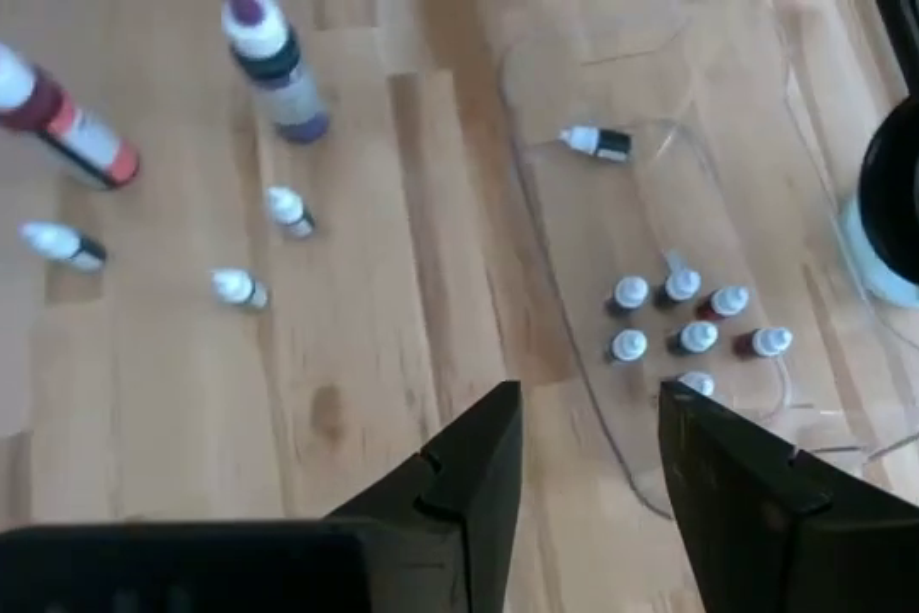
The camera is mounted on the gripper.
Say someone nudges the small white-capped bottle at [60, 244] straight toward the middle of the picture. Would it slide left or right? right
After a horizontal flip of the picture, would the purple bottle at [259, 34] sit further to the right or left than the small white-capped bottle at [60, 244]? left
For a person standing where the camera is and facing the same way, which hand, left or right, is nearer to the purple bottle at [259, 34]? left
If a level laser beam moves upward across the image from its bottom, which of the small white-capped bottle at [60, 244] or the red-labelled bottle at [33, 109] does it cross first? the small white-capped bottle
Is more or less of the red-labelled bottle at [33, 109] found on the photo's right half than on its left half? less
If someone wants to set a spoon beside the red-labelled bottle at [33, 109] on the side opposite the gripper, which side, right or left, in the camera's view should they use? left
